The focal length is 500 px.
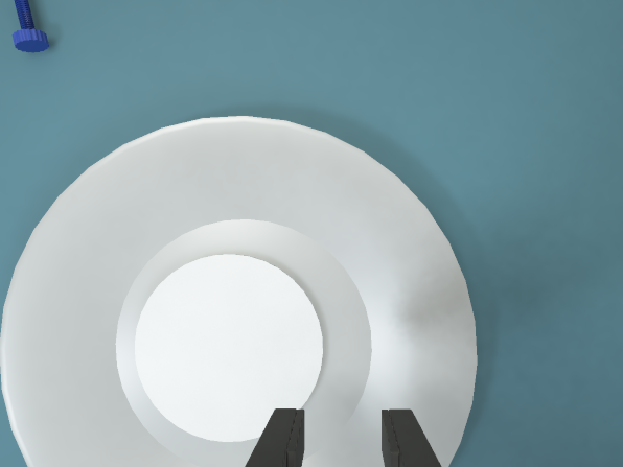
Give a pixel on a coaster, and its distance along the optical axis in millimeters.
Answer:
(228, 346), 237 millimeters

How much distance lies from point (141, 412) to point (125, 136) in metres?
0.135

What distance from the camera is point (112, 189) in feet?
0.755

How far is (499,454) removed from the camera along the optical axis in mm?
241

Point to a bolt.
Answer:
(27, 33)

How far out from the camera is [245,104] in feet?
0.799

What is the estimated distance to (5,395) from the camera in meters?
0.229

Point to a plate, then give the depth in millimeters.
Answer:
[272, 215], 238 millimeters

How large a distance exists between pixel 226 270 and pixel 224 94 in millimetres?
86

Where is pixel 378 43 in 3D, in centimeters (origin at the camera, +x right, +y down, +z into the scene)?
(3.3, -9.3, 24.1)

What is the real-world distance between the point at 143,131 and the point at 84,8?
0.066m

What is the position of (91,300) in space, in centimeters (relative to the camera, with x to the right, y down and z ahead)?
(-10.4, 3.2, 23.8)

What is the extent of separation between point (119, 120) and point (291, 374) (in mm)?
149

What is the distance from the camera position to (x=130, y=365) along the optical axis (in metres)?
0.243

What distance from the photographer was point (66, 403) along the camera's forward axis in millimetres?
235

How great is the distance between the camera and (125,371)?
9.56 inches

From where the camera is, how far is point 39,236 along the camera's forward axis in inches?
8.99
